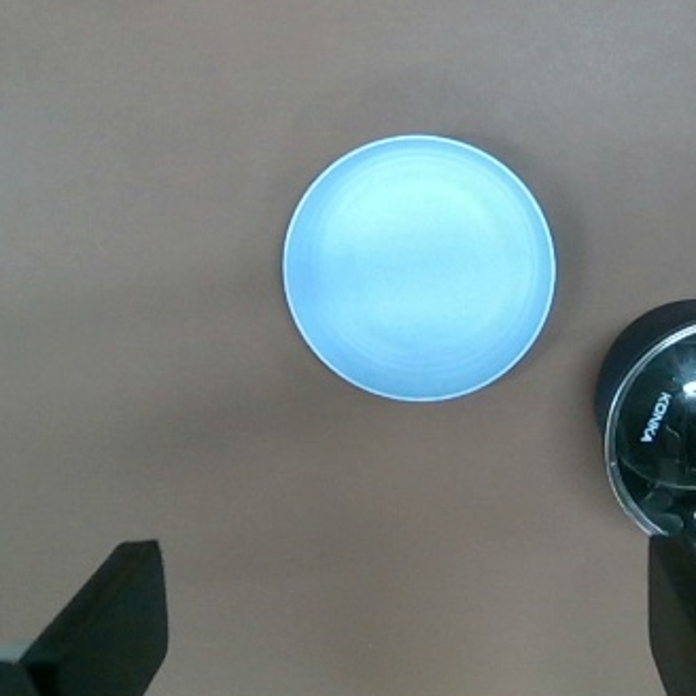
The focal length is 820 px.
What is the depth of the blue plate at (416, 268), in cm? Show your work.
Actual size: about 20.0 cm
Edges: (283, 269), (557, 269)
Apparent size = 557 - 283 = 274 px
Depth = focal length * actual size / apparent size = 820 * 20.0 / 274 = 59.9 cm
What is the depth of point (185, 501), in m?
0.65
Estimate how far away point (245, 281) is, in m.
0.63
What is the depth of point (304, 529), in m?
0.65
